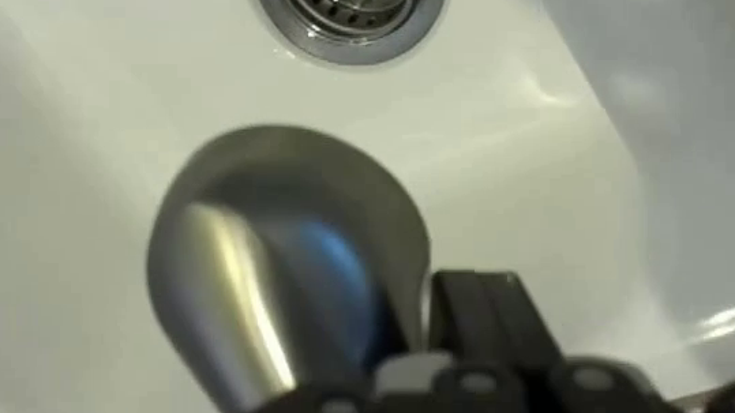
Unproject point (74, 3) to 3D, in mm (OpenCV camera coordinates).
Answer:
(-180, -125, 607)

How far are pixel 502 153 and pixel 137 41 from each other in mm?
233

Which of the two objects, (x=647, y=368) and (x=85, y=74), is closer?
(x=647, y=368)

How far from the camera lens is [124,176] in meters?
0.650

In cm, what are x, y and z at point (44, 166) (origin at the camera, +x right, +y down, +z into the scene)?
(-20.3, -2.5, 61.5)

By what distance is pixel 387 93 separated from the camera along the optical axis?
589 millimetres

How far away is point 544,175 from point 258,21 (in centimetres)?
18.9

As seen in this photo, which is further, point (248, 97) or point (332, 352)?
point (248, 97)

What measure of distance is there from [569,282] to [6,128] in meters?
0.357

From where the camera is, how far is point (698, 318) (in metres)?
0.382

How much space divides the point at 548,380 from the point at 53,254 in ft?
1.676

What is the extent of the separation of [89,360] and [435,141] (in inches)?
9.50

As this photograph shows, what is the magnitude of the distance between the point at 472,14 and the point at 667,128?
0.202 m

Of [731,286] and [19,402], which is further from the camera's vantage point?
[19,402]

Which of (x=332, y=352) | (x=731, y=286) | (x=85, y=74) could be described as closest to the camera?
(x=332, y=352)

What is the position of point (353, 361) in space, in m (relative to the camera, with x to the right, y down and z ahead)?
(-0.002, 0.025, 0.161)

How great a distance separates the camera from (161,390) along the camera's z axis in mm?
558

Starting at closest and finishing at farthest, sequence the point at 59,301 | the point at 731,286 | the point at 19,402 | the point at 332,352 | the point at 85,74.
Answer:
the point at 332,352 → the point at 731,286 → the point at 19,402 → the point at 59,301 → the point at 85,74

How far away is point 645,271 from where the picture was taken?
39.5 cm

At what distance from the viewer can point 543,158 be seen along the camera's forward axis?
0.559m

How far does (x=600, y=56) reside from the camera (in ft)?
1.199

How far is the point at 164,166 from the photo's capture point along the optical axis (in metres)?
0.650

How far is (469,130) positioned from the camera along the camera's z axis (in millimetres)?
583
